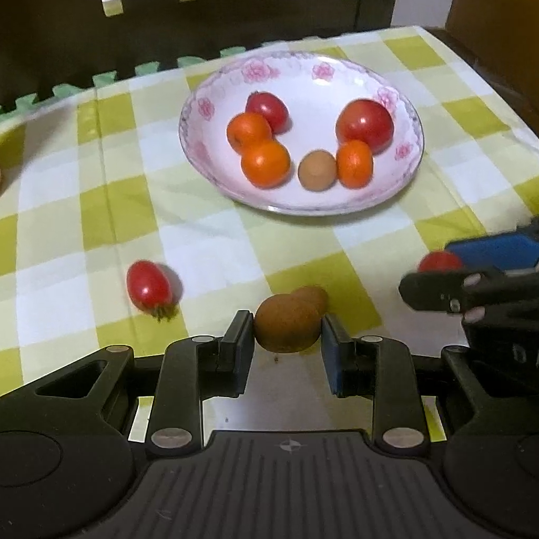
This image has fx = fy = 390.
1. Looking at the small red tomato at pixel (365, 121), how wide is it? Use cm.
4.2 cm.
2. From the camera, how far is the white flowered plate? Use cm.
33.8 cm.
